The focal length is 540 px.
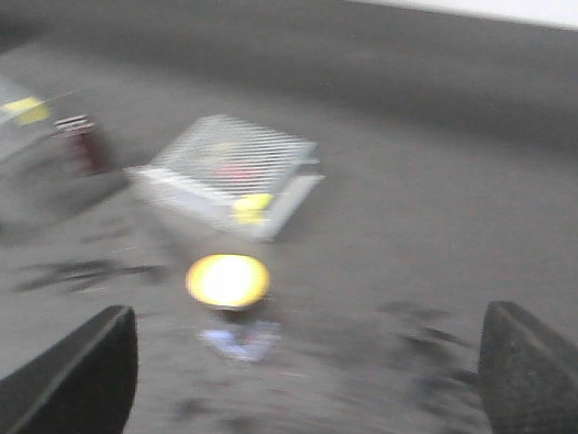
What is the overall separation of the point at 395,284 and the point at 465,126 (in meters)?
0.230

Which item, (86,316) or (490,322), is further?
(86,316)

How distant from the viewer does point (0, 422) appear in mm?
75

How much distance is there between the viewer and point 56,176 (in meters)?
0.546

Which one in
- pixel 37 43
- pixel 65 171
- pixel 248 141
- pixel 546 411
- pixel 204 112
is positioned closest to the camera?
pixel 546 411

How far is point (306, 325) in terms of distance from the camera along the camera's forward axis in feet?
1.335

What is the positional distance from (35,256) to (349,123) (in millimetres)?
330

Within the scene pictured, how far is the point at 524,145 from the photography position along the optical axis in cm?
54.5

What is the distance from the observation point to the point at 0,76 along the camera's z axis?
0.692 m

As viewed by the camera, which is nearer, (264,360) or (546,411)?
(546,411)

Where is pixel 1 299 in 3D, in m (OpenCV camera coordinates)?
(-0.225, 0.065, 0.442)

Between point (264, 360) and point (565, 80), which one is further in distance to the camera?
point (565, 80)

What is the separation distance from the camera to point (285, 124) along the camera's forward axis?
58.9 cm

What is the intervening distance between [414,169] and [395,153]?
3.1 cm

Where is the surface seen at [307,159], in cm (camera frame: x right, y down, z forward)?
(1.7, -5.3, 50.3)

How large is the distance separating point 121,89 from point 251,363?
1.343ft

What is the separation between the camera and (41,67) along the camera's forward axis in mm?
704

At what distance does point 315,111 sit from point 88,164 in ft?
0.795

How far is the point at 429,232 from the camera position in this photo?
46.6 centimetres

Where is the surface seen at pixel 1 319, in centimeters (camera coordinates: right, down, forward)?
(-21.8, 7.8, 42.8)

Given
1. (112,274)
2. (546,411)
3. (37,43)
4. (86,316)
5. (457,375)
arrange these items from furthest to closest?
(37,43), (112,274), (86,316), (457,375), (546,411)

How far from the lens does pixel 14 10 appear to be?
0.836 metres

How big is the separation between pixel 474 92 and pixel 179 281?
397 mm
